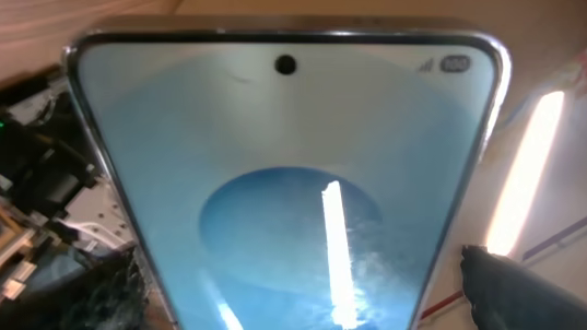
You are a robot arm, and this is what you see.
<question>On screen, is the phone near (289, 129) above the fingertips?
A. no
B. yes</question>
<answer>B</answer>
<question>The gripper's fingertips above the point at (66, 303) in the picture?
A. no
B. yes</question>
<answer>B</answer>
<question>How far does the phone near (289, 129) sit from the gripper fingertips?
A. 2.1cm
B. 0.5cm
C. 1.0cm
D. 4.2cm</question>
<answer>D</answer>
